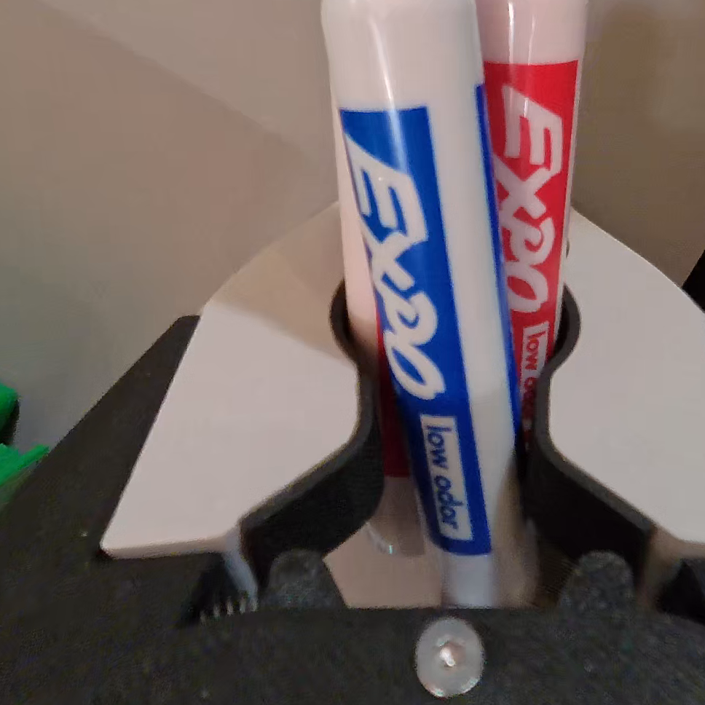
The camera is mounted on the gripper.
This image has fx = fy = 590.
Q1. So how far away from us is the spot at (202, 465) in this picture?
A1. approx. 7.8 centimeters

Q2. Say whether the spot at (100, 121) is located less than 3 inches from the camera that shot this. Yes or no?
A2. no

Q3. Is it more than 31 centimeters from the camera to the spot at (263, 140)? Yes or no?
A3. no

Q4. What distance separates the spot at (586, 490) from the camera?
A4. approx. 6.8 centimeters

